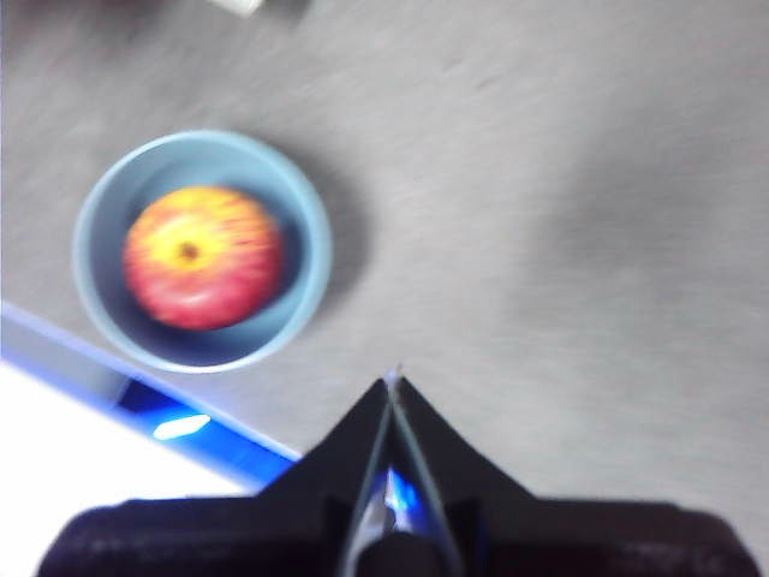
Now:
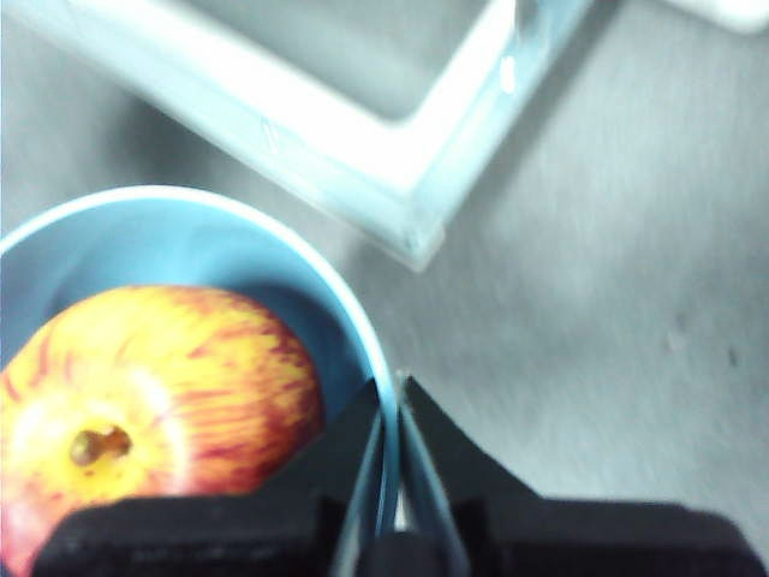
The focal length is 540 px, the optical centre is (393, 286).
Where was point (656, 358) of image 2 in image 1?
[442, 88]
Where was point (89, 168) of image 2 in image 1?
out of view
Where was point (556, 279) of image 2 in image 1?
[370, 39]
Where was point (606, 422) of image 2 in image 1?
[411, 136]
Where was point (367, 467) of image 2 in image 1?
on the gripper
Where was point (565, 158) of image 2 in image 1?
out of view
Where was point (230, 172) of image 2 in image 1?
out of view
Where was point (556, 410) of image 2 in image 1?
[377, 132]
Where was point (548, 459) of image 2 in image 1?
[374, 167]
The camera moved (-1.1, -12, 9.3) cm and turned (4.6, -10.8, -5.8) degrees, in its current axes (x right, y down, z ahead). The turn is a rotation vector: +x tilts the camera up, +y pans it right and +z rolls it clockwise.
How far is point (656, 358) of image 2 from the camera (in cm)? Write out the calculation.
In image 1: (442, 88)
Lens distortion: small
Corrected for the turn = (442, 88) rotated by (-4.6, 10.8, 5.8) degrees = (563, 140)
Shift in y = 140 - 358 = -218 px
Pixels from centre = 140 - 286 = -146 px
Depth = (focal length * move down - pixels from centre * move ahead) / shift = (540 * (-12) - (-146) * 9.3) / (-218) = (-6480 - (-1357.8)) / (-218) = -5122.2 / (-218) = 23.5 cm
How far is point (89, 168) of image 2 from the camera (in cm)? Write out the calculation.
In image 1: out of view, so can't triangulate
Estimated depth ≈ 29.8 cm
